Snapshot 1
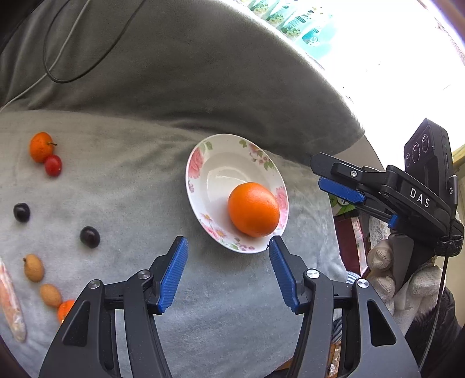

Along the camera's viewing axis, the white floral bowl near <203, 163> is 238 mm out.
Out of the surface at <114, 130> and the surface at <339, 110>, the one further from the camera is the surface at <339, 110>.
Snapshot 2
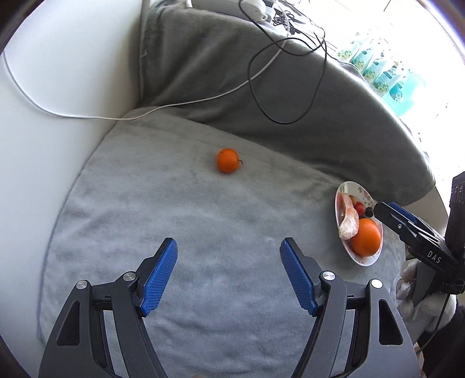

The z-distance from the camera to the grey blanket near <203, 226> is 227 mm.
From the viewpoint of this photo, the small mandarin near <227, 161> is 252 mm away.
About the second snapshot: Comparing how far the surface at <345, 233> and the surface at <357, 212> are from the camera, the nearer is the surface at <345, 233>.
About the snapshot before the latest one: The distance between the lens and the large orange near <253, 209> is 204 mm.
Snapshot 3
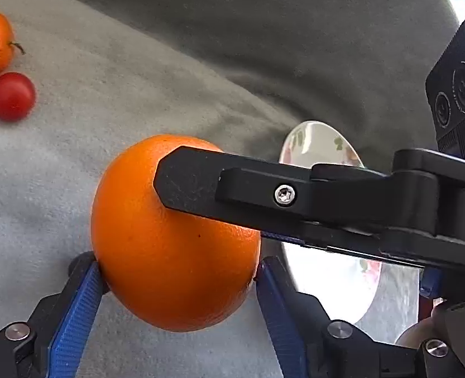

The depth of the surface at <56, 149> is 162 mm.
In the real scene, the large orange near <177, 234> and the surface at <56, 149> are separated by 103 mm, point to point.
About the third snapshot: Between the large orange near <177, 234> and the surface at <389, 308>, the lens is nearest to the large orange near <177, 234>.
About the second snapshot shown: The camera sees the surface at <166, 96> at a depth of 290 mm.
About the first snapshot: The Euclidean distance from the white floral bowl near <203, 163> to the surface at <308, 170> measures 316 mm.
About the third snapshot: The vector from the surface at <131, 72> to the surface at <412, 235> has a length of 196 mm.
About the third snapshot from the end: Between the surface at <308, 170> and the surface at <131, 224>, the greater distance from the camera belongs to the surface at <308, 170>.
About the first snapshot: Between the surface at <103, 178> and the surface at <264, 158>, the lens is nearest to the surface at <103, 178>.
